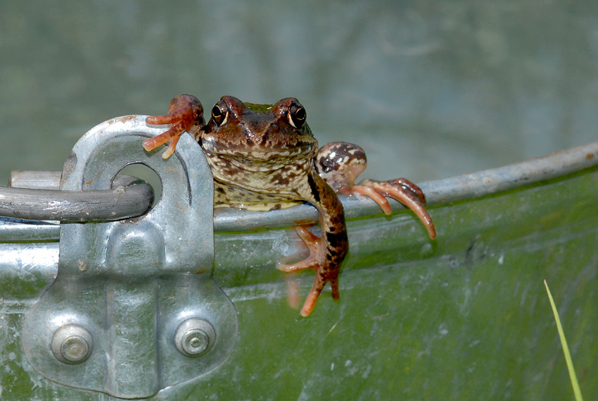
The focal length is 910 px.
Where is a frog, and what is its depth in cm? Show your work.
Location: (284, 173)
Edge pixels: (170, 103), (432, 238)
Size in the image = √((432 - 170)² + (238 - 103)²) = 295 px
True size ≈ 7.3 cm
Depth = focal length · true size / size in the image = 910 · 7.3 / 295 = 22.5 cm
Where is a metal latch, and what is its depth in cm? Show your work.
Location: (134, 276)
Edge pixels: (119, 397), (153, 128)
Size in the image = √((153 - 119)² + (397 - 128)²) = 271 px
True size ≈ 5.8 cm
Depth = focal length · true size / size in the image = 910 · 5.8 / 271 = 19.5 cm
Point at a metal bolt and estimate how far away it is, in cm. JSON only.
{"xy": [72, 344], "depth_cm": 19.5}
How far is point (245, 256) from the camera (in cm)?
20.5
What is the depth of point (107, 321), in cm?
19.9
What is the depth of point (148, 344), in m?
0.200
